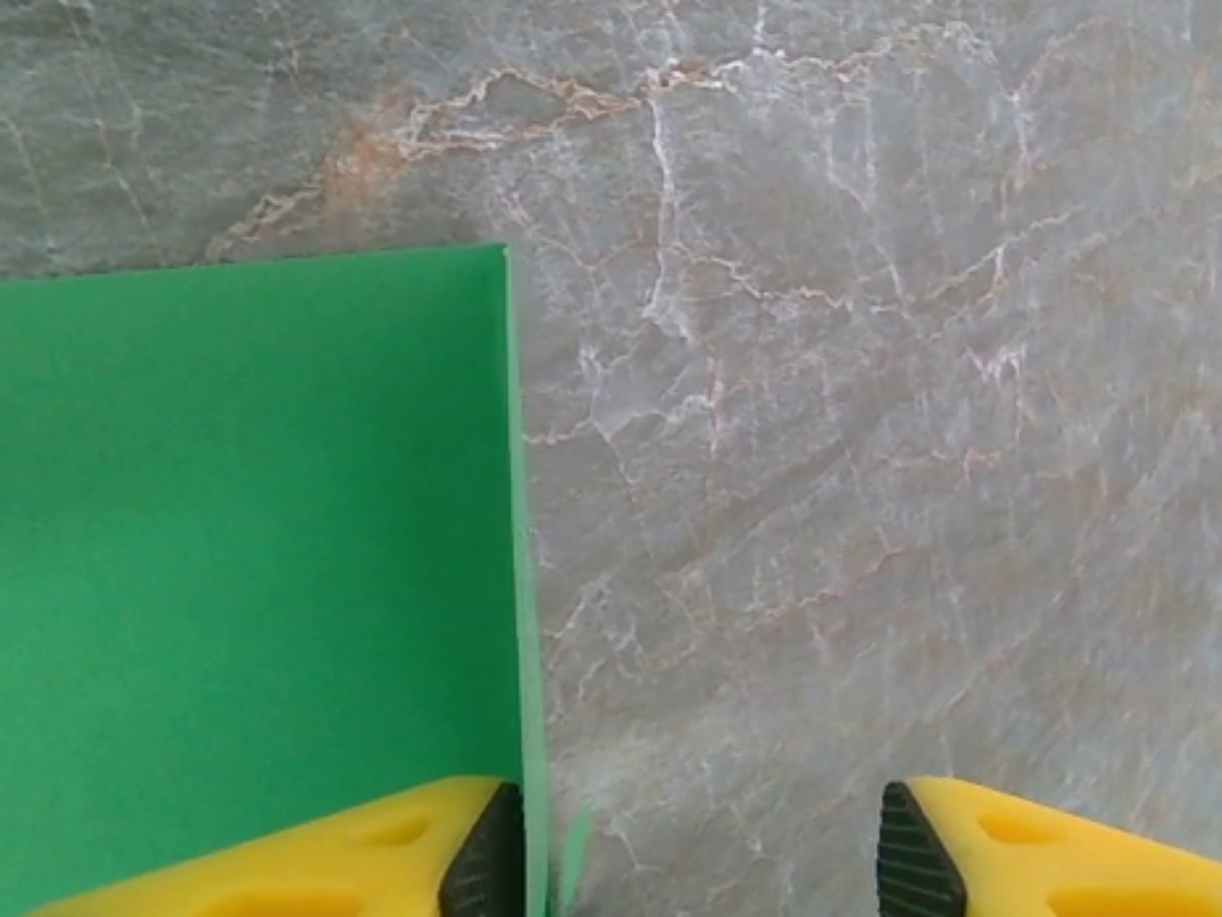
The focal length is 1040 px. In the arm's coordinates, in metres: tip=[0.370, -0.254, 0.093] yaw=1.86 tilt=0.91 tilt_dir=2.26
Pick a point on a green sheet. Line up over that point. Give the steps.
Green sheet: at (193, 583)
Where the gripper would land: (287, 647)
Error right in the image ≈ -0.011 m
Error up in the image ≈ 0.012 m
Image right, in the arm's axes = (cos(yaw), sin(yaw)) = (cos(1.86), sin(1.86)) = (-0.285, 0.958)
Image up, in the arm's axes = (-sin(yaw), cos(yaw)) = (-0.958, -0.285)
Move = error right × image right + error up × image up = -0.011 × (-0.285, 0.958) + 0.012 × (-0.958, -0.285) = (-0.008, -0.014) m
Goal = tip + move = (0.370, -0.254) + (-0.008, -0.014) = (0.362, -0.268) m
Length of the move = √((-0.008)² + (-0.014)²) = 0.016 m
Lined up before moving (within 0.02 m)? 0.016 < 0.02, so yes
